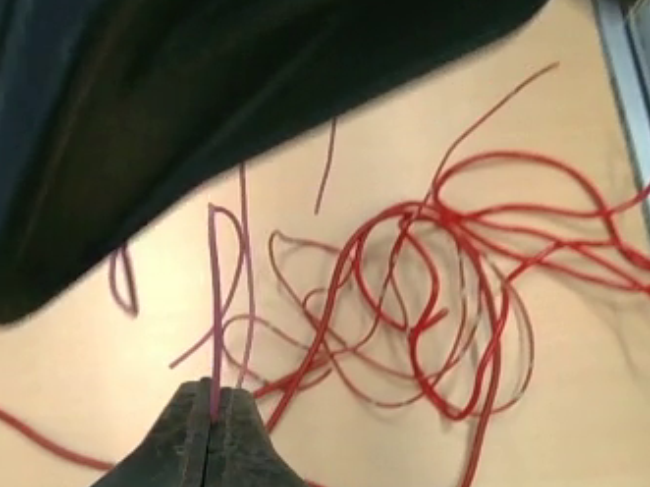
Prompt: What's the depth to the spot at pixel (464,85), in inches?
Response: 14.9

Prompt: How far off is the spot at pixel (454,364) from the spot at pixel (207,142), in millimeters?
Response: 246

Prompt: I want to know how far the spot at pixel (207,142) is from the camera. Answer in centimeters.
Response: 9.0

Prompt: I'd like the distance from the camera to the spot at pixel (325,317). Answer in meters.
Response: 0.323

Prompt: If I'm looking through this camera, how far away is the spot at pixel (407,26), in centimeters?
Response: 9.4

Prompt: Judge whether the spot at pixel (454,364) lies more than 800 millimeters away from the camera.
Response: no

